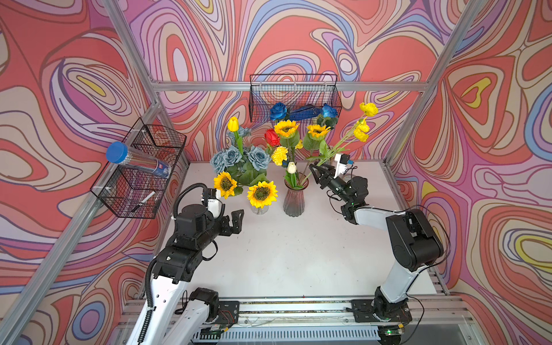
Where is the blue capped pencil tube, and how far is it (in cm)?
(121, 153), 62.4 cm
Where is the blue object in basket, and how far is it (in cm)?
(303, 113), 92.0 cm
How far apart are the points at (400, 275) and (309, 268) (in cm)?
36.0
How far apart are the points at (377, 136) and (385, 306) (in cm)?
82.9
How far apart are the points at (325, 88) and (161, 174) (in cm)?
74.3
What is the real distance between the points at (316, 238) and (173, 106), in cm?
89.9
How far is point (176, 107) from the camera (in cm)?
99.4
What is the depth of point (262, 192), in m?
0.657
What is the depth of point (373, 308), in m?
0.747
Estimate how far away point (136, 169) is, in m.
0.691
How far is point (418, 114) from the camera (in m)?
1.003
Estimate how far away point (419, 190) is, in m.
0.995
